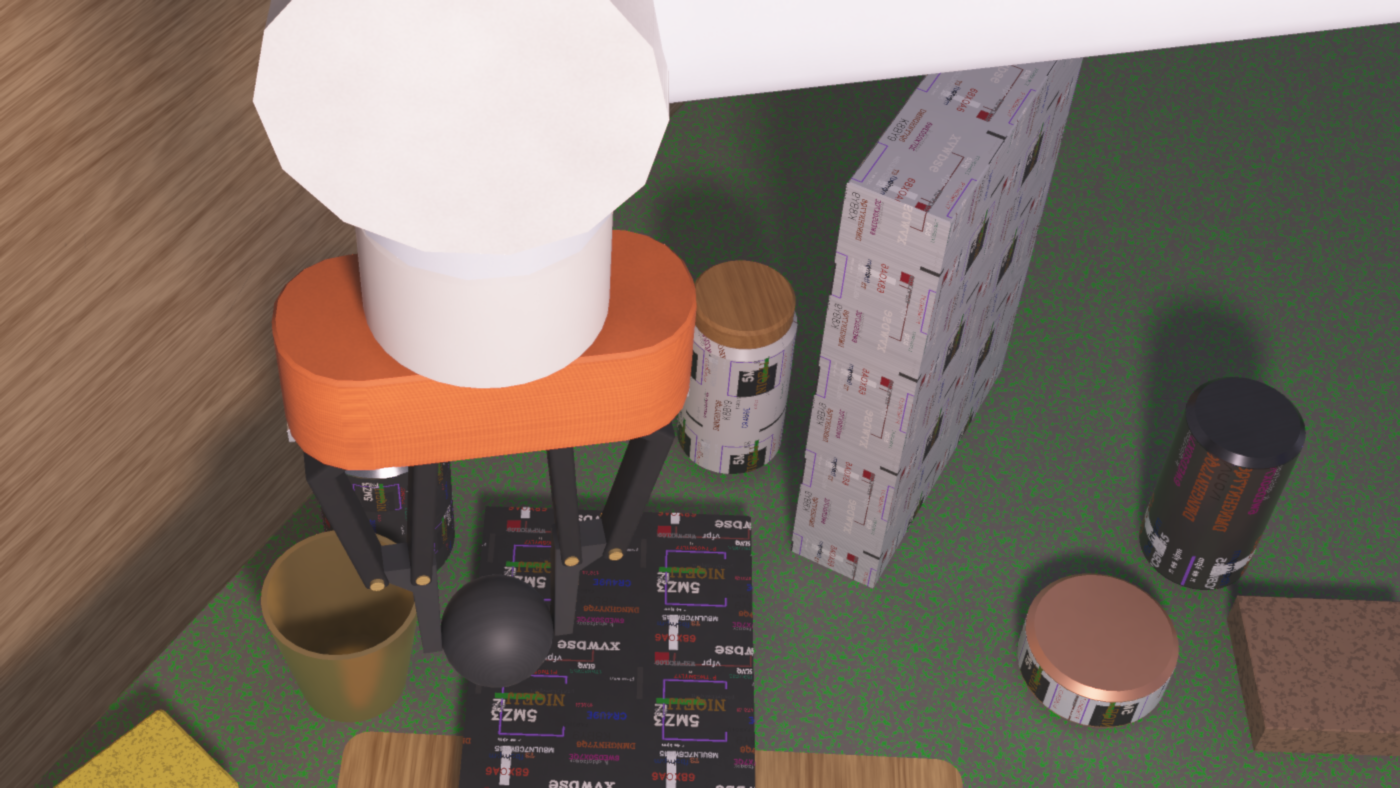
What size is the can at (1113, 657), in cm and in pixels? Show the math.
True size ≈ 8.3 cm
Edge pixels: (1026, 619), (1168, 682)
Apparent size = √((1168 - 1026)² + (682 - 619)²) = 155 px
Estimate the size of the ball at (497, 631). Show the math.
True size ≈ 3.9 cm
Edge pixels: (497, 575), (497, 687)
Apparent size = 687 - 575 = 112 px
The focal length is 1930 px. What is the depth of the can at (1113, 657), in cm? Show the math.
Distance = focal length · true size / apparent size = 1930 · 8.3 / 155 = 103.3 cm
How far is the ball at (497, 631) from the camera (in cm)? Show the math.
Distance = focal length · true size / apparent size = 1930 · 3.9 / 112 = 67.2 cm
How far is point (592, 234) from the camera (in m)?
0.511
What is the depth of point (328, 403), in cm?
54.2
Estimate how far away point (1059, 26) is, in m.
0.441
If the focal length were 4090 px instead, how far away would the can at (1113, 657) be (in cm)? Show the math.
Distance = focal length · true size / apparent size = 4090 · 8.3 / 155 = 219.0 cm
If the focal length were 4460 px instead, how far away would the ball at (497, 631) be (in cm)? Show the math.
Distance = focal length · true size / apparent size = 4460 · 3.9 / 112 = 155.3 cm
